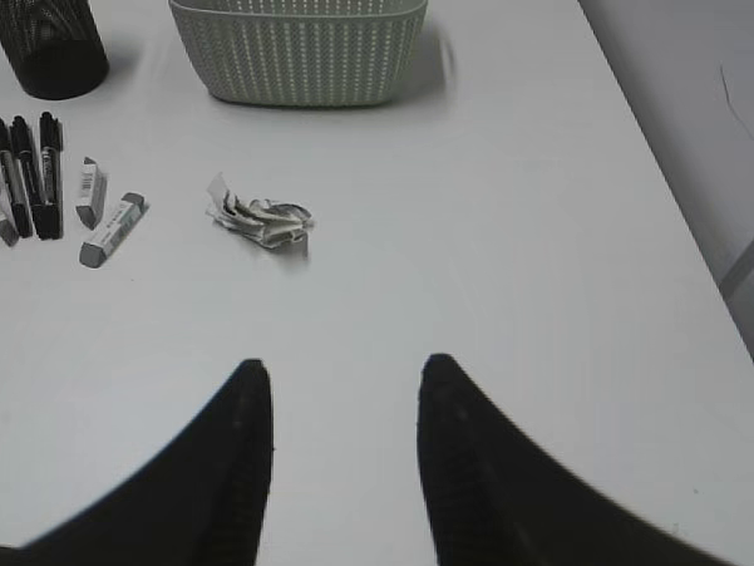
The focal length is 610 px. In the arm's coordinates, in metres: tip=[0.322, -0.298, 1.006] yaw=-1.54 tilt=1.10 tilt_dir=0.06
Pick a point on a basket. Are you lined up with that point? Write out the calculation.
Basket: pixel (296, 52)
Spot straight below the gripper: below the picture
Offset right in the picture ≈ -0.039 m
Offset up in the picture ≈ 0.374 m
Picture right, in the arm's axes = (cos(yaw), sin(yaw)) = (cos(-1.54), sin(-1.54)) = (0.031, -1.000)
Picture up, in the arm's axes = (-sin(yaw), cos(yaw)) = (1.000, 0.031)
Move = offset right × picture right + offset up × picture up = -0.039 × (0.031, -1.000) + 0.374 × (1.000, 0.031) = (0.373, 0.051) m
New position = tip + move = (0.322, -0.298) + (0.373, 0.051) = (0.695, -0.247) m
Length of the move = √(0.373² + 0.051²) = 0.376 m
Lined up (within 0.02 m)? 0.376 ≥ 0.02, so no
